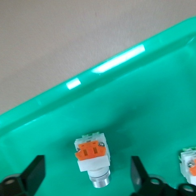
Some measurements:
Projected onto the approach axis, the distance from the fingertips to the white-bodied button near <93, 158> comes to 2.0 cm.
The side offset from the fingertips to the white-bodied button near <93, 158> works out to 0.4 cm right.
